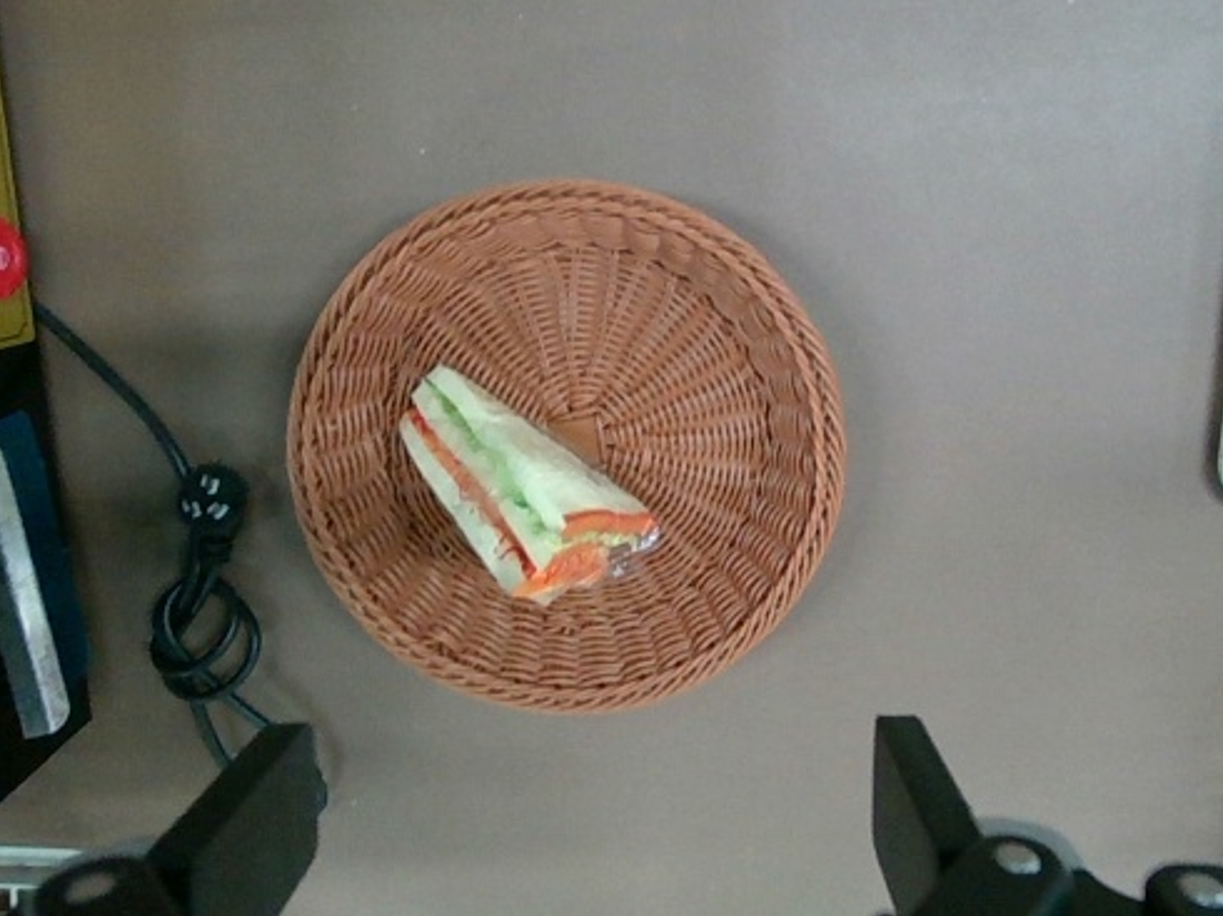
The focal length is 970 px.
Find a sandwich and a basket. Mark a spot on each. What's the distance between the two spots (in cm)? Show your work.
Sandwich: pixel (527, 487), depth ≈ 47.0 cm
Basket: pixel (727, 365), depth ≈ 55.5 cm
Gap across the image ≈ 11.3 cm
Depth gap = 55.5 - 47.0 = 8.5 cm
Straight-line distance = √(gap across the image² + depth gap²) = √(11.3² + 8.5²) = 14.1 cm
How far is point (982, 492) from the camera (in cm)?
58.8
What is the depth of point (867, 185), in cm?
55.5
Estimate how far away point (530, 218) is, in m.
0.511
